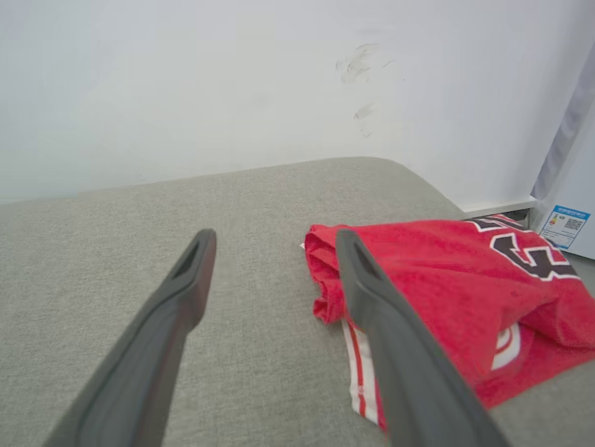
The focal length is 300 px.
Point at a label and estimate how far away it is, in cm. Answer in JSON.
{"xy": [564, 226], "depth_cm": 70.0}
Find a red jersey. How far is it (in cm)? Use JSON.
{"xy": [455, 292], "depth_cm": 18.6}
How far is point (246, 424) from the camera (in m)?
0.178
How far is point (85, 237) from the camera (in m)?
0.333
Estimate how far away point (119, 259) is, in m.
0.296
